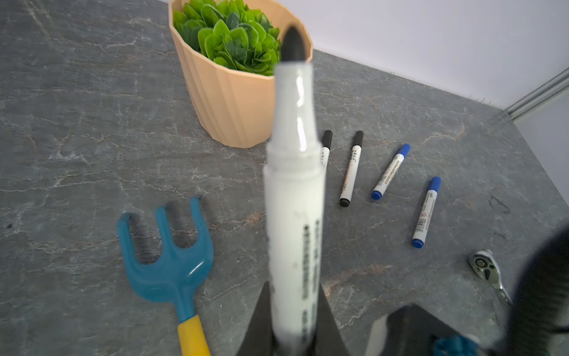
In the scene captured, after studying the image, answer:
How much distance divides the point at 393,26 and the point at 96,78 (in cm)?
53.2

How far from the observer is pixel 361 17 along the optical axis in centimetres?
41.8

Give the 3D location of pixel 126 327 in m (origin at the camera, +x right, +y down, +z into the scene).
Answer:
(-0.132, 0.117, 0.175)

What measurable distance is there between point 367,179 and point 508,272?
25.6 cm

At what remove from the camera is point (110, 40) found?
30.3cm

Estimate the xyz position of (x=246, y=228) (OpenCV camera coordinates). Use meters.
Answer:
(-0.043, 0.054, 0.236)

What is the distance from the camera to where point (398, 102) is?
436 mm

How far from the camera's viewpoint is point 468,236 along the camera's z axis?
0.323 meters

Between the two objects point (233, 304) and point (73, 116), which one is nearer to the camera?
point (233, 304)

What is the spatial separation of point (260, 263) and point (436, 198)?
0.289 meters

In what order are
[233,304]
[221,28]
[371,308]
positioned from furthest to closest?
[371,308] → [233,304] → [221,28]

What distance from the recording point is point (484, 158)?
0.433 m

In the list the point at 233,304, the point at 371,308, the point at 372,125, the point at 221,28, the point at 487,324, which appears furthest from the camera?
the point at 372,125

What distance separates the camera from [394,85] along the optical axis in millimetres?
465

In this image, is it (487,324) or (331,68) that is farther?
(331,68)

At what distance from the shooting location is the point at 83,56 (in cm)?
27.9

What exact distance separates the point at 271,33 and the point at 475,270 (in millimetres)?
398

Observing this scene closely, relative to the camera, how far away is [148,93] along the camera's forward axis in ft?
0.919

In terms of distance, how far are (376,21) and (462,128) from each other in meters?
0.297

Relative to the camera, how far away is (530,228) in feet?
1.229

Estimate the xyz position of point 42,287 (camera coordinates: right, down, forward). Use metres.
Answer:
(-0.199, 0.084, 0.172)

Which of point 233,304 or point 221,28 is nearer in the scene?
point 221,28

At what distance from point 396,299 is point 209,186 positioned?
257mm
